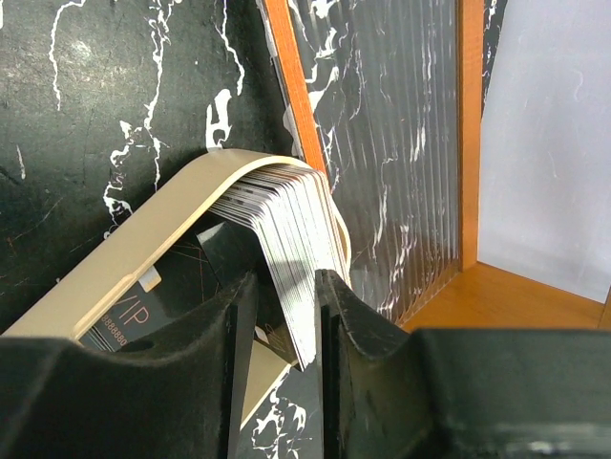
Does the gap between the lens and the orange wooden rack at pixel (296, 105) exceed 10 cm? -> Yes.
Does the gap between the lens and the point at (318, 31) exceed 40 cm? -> No.
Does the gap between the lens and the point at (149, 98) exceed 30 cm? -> No.
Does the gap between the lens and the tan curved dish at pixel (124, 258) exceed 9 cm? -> Yes.
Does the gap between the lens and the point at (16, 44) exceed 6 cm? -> Yes.
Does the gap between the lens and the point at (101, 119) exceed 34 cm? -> No.
